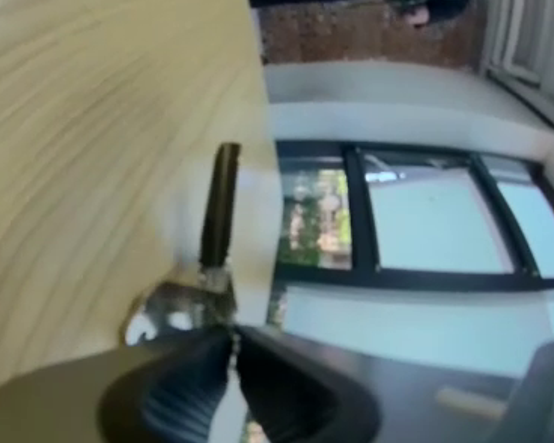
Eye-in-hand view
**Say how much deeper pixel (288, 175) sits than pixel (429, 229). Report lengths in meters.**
Something like 0.430 m.

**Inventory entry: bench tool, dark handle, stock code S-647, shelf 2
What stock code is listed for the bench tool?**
S-647

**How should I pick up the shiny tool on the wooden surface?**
Gently, by its dark handle.

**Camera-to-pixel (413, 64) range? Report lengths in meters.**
Depth: 1.881 m.

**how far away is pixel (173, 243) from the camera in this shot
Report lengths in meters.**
It's 0.137 m away.

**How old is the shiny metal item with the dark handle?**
I can't tell its age from the photo.

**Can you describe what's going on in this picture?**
A black two-fingered gripper is close to a shiny metal item with a dark handle, beside a pale wood-grain surface. The view appears tilted on its side, with dark-framed windows and some greenery in the background. Parts of the picture are blurry.

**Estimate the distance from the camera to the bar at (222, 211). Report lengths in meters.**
Looks like 0.139 m.

